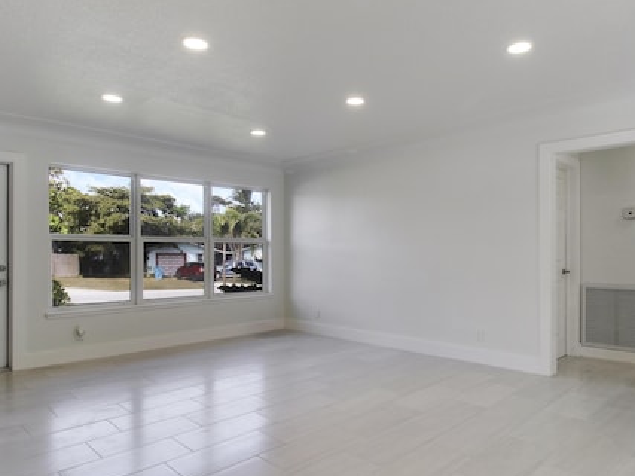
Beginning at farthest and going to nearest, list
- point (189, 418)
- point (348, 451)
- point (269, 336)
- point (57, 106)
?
point (269, 336)
point (57, 106)
point (189, 418)
point (348, 451)

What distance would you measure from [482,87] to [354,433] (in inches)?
111

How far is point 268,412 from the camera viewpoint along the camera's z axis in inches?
135

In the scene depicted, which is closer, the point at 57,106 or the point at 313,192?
the point at 57,106

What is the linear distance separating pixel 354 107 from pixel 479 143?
59.5 inches

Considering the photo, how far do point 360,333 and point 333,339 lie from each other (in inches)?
15.0

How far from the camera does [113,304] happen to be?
5603 millimetres

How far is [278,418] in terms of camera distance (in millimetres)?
3294

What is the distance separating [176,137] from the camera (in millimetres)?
5414

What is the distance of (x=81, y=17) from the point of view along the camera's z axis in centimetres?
270

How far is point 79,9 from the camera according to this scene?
262cm

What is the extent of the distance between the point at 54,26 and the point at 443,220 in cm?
392

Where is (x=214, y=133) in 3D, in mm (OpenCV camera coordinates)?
(-1113, -1144, 5188)

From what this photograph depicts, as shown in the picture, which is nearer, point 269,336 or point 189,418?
point 189,418

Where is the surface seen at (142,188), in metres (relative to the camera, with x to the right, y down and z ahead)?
(-2.15, -0.61, 5.86)

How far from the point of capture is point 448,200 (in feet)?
16.8

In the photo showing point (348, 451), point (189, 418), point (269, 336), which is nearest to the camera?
point (348, 451)

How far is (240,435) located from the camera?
9.90 ft

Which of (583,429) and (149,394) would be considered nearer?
(583,429)

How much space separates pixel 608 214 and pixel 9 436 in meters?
5.72

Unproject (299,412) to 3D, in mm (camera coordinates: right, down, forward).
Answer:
(-126, 1306, 3408)

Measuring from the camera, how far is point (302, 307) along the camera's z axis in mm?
6920

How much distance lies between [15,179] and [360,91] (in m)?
3.67
